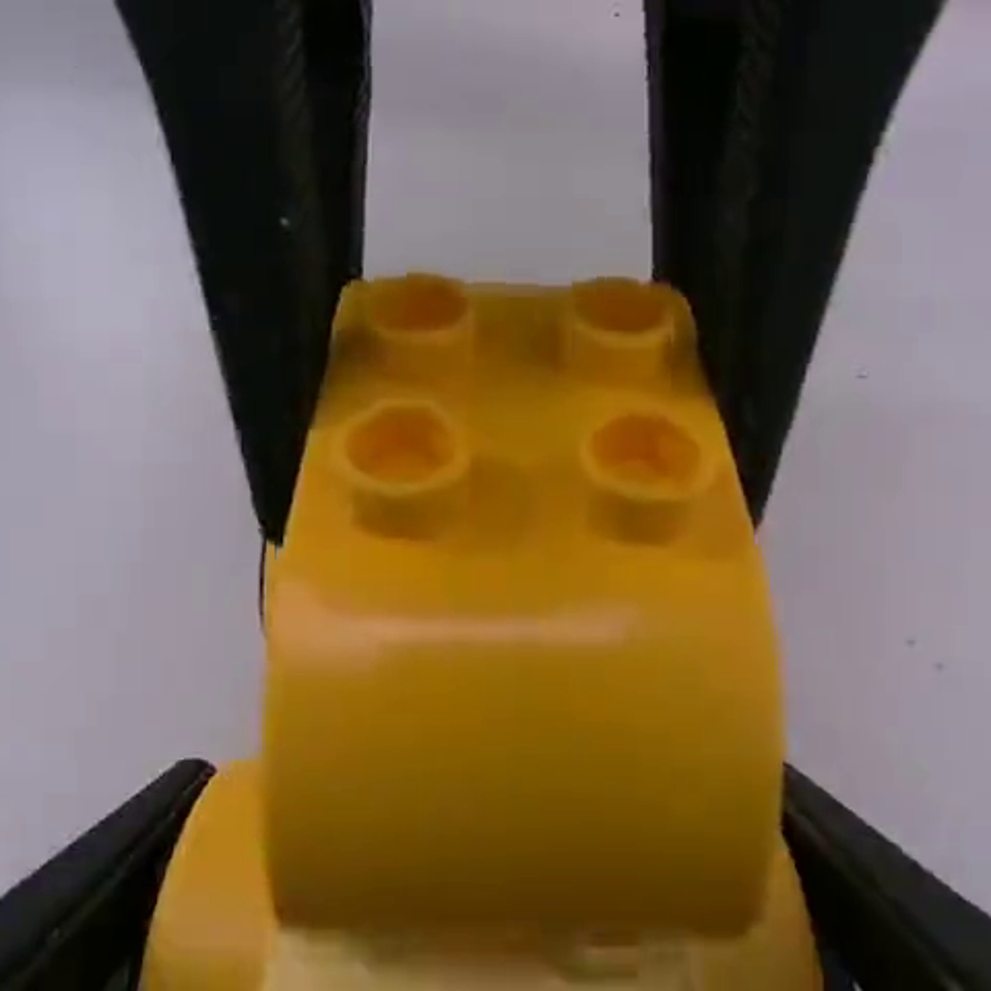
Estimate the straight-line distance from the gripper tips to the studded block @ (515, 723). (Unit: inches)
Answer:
1.8 inches.
